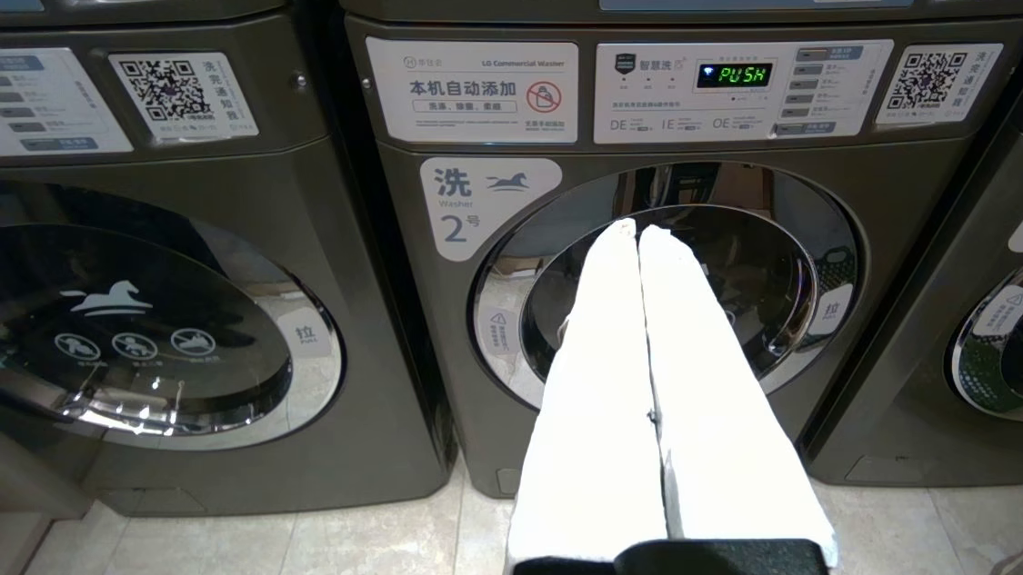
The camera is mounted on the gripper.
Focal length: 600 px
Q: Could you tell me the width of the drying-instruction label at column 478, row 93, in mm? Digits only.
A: 98
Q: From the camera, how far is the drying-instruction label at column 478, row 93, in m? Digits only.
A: 0.560
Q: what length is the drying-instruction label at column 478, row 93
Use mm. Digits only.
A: 189
